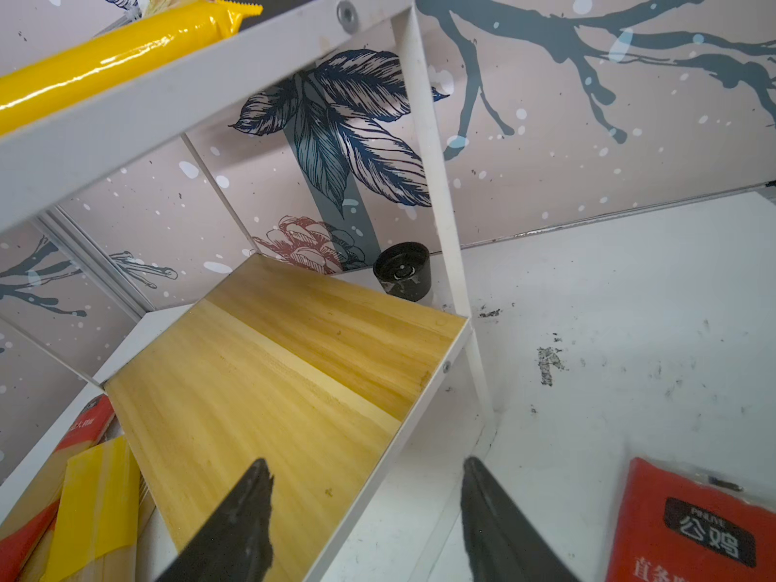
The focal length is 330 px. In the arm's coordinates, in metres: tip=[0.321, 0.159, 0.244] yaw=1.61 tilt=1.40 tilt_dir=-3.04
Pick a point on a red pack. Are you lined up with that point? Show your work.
Red pack: pixel (693, 534)
Going straight down, the gripper lands: below the picture
Gap right in the picture ≈ 0.151 m
Gap up in the picture ≈ 0.030 m
Picture right, in the arm's axes = (cos(yaw), sin(yaw)) = (cos(1.61), sin(1.61)) = (-0.039, 0.999)
Picture up, in the arm's axes = (-sin(yaw), cos(yaw)) = (-0.999, -0.039)
Move = gap right × picture right + gap up × picture up = 0.151 × (-0.039, 0.999) + 0.030 × (-0.999, -0.039) = (-0.036, 0.150) m
New position = tip + move = (0.321, 0.159) + (-0.036, 0.150) = (0.285, 0.309) m
Distance to move = √((-0.036)² + 0.150²) = 0.154 m
Lined up (within 0.02 m)? 0.154 ≥ 0.02, so no
